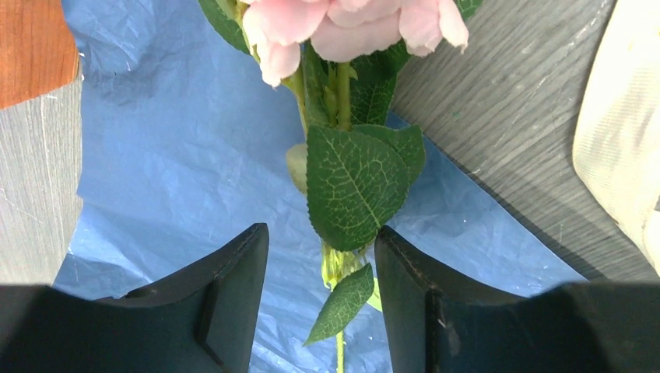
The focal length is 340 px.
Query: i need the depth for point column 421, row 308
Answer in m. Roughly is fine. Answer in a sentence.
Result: Point column 421, row 308 sits 0.08 metres from the camera.
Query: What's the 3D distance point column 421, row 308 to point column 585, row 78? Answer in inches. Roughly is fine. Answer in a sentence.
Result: Measured point to point, point column 421, row 308 and point column 585, row 78 are 4 inches apart.
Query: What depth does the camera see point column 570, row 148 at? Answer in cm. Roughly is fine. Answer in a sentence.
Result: Point column 570, row 148 sits 12 centimetres from the camera.
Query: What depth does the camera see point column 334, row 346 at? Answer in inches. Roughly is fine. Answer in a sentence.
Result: The estimated depth of point column 334, row 346 from the camera is 10 inches.
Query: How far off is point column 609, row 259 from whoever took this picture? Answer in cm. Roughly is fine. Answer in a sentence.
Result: Relative to the camera, point column 609, row 259 sits at a depth of 14 centimetres.
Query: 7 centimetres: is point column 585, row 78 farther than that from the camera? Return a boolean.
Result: True
